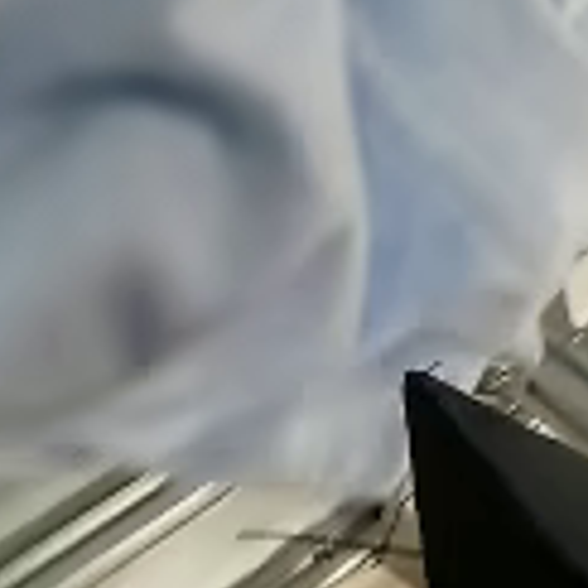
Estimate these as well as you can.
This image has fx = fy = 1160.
**Tell me how far into the scene the spot at (325,522) sits, measured from the camera. Report lengths in cm. Tell me briefly.**
Close to 45.5 cm.

**Let me know the depth of the spot at (36,455). Report lengths in cm. Answer in a sentence.**
Its depth is about 28.3 cm.

**Report the point-to-point distance between the spot at (36,455) and the spot at (40,575). Report lengths in cm. Tell me briefly.**
About 5.7 cm.

**Does the spot at (508,551) sit beyond the 3.9 cm mark from the camera? Write 1 for yes and 0 for no.**
1

**How far into the scene is the spot at (575,431), counting from the camera in cm? Tell me briefly.**
Roughly 47.4 cm from the viewpoint.

**Which is closer to where the photo was taken from, the spot at (580,518) or the spot at (40,575)? Answer in a sentence.**
The spot at (580,518) is closer.

